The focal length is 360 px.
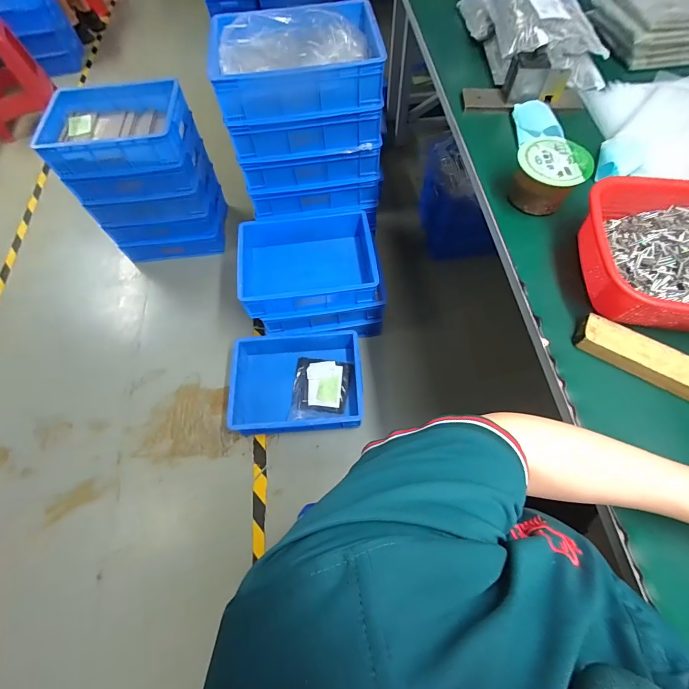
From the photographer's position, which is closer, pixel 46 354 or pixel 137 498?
pixel 137 498

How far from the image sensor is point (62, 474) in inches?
44.64

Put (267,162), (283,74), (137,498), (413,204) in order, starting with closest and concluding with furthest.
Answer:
(283,74) < (267,162) < (137,498) < (413,204)

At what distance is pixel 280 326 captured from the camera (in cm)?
119.5

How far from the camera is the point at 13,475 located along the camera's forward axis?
1.136m

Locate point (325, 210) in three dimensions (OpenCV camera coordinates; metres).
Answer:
(-0.059, -0.423, 1.138)

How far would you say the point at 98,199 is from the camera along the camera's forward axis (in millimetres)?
1233

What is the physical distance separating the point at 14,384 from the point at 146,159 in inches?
35.84

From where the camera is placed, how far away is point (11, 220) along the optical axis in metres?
1.608

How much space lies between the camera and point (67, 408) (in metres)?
1.227

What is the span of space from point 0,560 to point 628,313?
1614 mm

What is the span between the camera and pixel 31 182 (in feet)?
5.655

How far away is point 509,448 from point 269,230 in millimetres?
1064

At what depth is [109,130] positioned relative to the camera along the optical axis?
117.5 cm

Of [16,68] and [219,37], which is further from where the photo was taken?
[16,68]

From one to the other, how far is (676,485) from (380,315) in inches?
35.70

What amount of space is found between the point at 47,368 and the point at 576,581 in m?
1.605

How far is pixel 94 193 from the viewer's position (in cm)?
121.3

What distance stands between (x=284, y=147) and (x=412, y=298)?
755mm

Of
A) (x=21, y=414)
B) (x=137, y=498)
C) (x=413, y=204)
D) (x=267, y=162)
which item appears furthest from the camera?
(x=413, y=204)

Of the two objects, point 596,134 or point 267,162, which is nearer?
point 596,134

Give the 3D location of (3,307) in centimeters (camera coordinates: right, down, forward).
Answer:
(-133.4, -14.5, 141.2)

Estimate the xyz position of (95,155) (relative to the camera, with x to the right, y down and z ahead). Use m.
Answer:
(-0.745, -0.567, 1.082)
